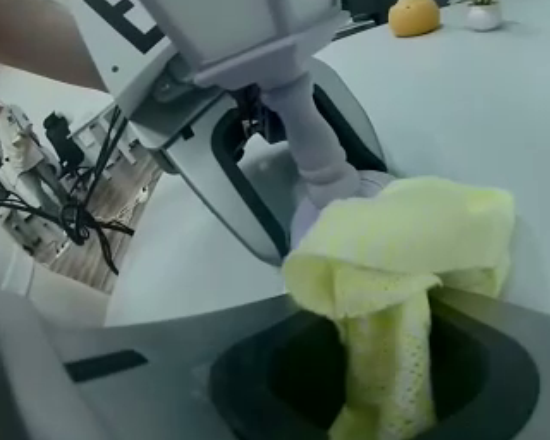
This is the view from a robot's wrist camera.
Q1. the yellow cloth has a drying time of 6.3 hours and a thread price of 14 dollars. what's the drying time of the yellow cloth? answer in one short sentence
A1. the yellow cloth's drying time is 6.3 hours.

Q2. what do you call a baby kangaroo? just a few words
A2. a joey

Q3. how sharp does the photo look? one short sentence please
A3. the photo looks soft and a bit blurry.

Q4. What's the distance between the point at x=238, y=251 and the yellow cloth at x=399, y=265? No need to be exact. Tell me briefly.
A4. approx 13 cm

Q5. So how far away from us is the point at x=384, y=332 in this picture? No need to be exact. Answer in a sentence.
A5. The depth is 9 cm.

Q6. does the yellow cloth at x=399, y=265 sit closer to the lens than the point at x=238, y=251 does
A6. yes

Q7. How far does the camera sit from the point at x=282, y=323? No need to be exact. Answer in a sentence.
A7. Its depth is about 8 cm.

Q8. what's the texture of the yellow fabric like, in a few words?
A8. knitted, with small holes

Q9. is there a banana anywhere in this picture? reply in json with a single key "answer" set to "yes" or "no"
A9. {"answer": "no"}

